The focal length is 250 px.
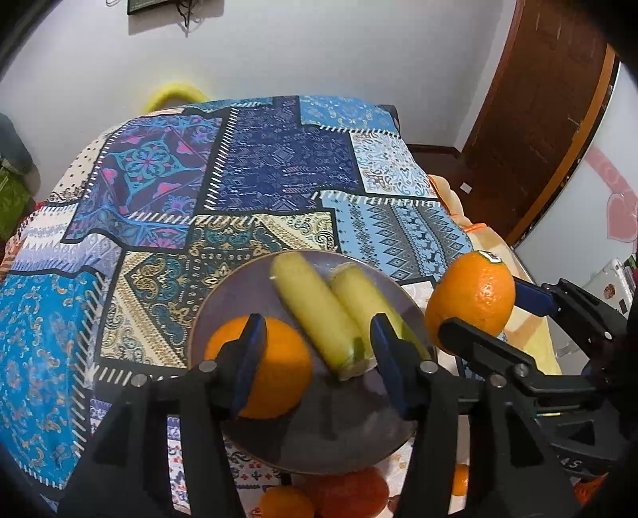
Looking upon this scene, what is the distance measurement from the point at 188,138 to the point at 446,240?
0.403 meters

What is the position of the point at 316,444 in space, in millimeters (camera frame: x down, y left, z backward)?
(126, 2, -129)

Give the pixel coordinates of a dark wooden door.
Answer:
[550,120]

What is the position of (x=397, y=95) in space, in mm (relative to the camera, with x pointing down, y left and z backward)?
(-989, -473, -1208)

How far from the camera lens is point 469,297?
0.345 ft

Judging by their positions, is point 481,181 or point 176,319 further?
point 481,181

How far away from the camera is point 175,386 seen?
2.51 inches

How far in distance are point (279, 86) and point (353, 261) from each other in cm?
111.7

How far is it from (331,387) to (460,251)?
0.225m

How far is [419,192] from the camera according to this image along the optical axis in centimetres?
34.2

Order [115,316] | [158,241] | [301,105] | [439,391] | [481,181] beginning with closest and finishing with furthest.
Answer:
[439,391] < [115,316] < [158,241] < [301,105] < [481,181]

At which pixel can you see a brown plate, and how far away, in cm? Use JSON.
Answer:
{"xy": [319, 446], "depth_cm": 12.7}

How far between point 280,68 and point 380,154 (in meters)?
0.919

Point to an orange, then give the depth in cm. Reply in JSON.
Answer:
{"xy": [275, 369], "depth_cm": 11.9}

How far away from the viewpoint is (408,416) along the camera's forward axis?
6.4cm

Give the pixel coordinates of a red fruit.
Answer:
(351, 493)

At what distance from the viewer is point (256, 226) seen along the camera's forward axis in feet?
0.858

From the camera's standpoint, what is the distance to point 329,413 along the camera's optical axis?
0.494 feet

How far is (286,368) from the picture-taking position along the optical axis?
0.124 metres

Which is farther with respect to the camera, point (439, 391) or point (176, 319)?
point (176, 319)

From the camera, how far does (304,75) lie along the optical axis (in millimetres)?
952
